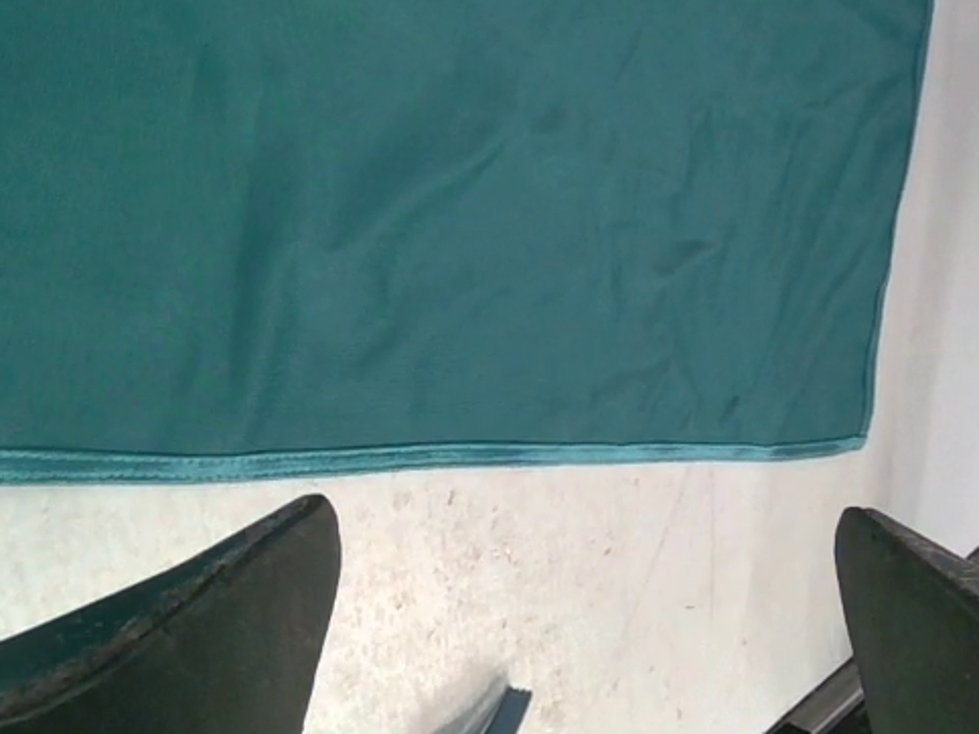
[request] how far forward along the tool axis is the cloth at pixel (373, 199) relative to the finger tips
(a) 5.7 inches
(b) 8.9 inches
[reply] (a)
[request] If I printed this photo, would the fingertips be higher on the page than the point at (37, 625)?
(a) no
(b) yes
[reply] (b)
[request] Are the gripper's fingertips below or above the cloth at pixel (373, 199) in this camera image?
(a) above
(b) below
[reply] (b)
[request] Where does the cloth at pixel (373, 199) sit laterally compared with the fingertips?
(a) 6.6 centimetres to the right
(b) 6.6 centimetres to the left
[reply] (b)
